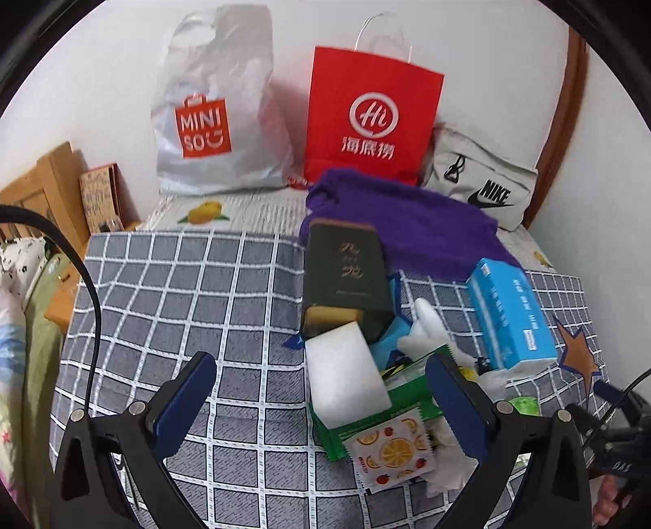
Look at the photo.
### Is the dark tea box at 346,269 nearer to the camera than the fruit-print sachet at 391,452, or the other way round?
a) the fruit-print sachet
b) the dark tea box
a

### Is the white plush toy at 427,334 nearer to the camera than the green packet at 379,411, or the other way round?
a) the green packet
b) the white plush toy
a

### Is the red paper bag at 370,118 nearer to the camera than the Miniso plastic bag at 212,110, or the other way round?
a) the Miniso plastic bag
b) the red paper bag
a

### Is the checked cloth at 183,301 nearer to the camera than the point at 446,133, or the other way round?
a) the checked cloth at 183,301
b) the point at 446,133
a

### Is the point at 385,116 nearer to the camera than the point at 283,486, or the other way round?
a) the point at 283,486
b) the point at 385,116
a

